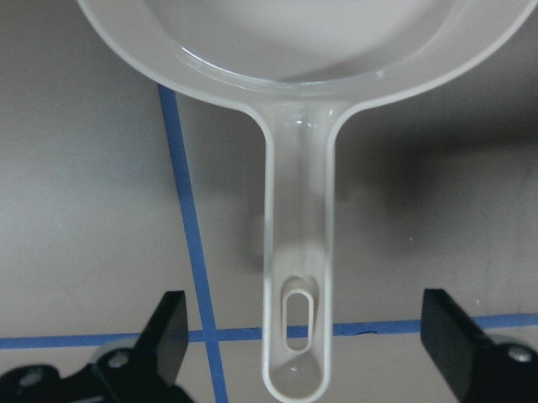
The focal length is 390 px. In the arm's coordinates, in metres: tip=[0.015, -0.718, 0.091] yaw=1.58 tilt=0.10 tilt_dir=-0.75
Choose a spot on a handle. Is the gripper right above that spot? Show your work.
Handle: pixel (299, 132)
Spot straight below the gripper: (305, 276)
Gap right in the image ≈ -0.002 m
Gap up in the image ≈ 0.062 m
Image right, in the arm's axes = (cos(yaw), sin(yaw)) = (cos(1.58), sin(1.58)) = (-0.009, 1.000)
Image up, in the arm's axes = (-sin(yaw), cos(yaw)) = (-1.000, -0.009)
Move = gap right × image right + gap up × image up = -0.002 × (-0.009, 1.000) + 0.062 × (-1.000, -0.009) = (-0.062, -0.003) m
Target = tip + move = (0.015, -0.718) + (-0.062, -0.003) = (-0.047, -0.721) m
Length of the move = √((-0.062)² + (-0.003)²) = 0.062 m
Lined up (within 0.02 m)? 0.062 ≥ 0.02, so no
